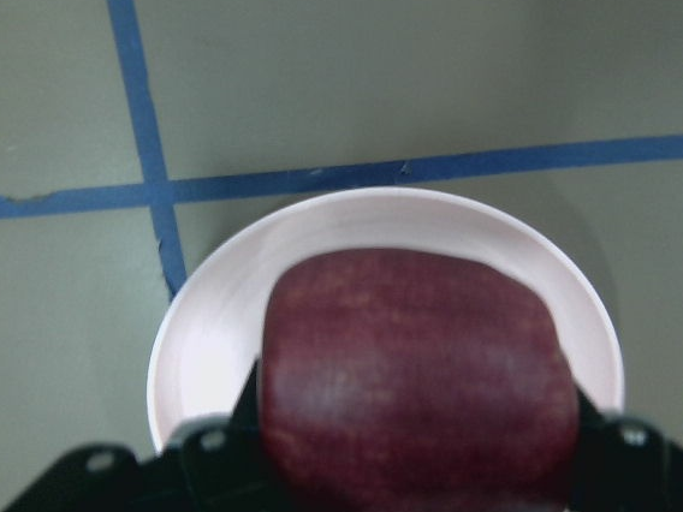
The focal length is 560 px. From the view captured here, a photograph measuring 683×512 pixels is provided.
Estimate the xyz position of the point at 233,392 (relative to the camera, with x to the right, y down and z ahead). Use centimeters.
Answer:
(-4.8, 6.1, 25.6)

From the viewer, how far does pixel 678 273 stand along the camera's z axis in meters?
0.240

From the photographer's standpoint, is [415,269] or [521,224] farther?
[521,224]

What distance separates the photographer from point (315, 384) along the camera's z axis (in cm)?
11.8

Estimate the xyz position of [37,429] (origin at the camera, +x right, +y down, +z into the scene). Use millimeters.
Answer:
(-146, 84, 277)

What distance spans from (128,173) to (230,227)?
46 mm

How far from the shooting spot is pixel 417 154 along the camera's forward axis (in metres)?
0.228

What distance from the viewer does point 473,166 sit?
0.228 metres

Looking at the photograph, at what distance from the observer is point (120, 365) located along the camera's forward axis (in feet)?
0.866

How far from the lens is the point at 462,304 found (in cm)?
12.7

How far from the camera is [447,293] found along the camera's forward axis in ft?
0.426

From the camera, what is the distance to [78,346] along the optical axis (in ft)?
0.858

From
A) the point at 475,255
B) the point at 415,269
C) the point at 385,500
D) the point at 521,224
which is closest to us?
the point at 385,500

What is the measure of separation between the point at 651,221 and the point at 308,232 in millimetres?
145

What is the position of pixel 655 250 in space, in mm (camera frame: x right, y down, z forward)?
(136, -2, 237)

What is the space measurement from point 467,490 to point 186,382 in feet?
0.532

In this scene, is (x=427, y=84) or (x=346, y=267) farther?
(x=427, y=84)

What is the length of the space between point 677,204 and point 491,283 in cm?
14.5

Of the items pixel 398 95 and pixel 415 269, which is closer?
pixel 415 269

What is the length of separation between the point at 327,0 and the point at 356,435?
6.45 inches

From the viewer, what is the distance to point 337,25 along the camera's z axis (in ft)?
0.698

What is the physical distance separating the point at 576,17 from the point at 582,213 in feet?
0.255

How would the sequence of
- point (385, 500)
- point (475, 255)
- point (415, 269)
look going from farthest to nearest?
point (475, 255) → point (415, 269) → point (385, 500)
